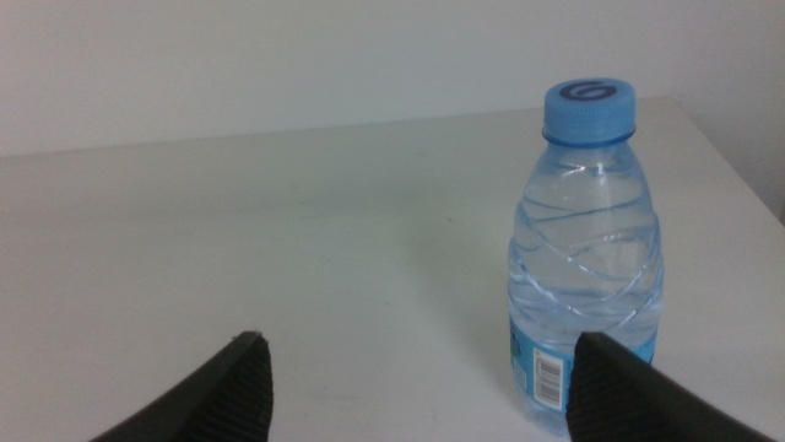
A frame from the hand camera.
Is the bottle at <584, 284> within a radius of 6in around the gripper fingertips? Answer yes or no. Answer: yes
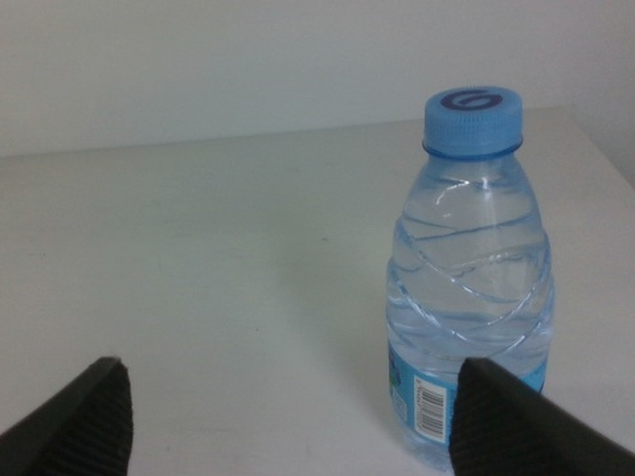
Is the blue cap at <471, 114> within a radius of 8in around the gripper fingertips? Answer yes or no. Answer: yes
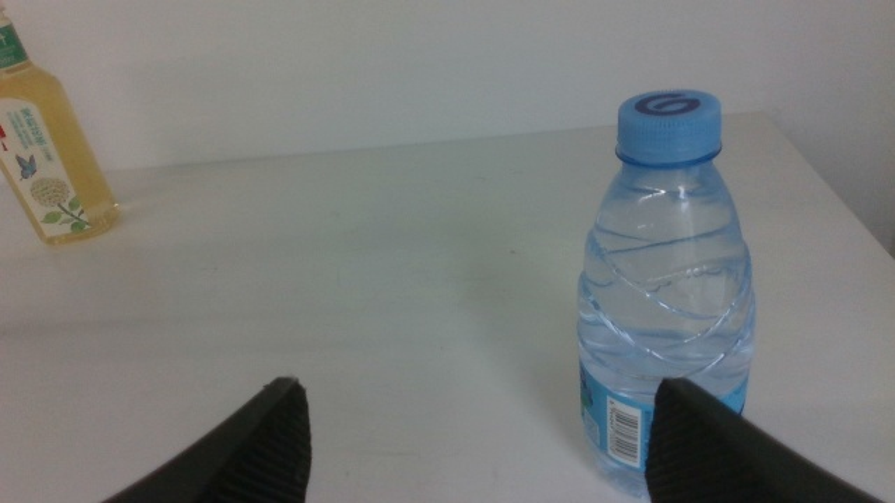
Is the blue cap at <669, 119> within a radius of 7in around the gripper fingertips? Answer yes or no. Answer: yes
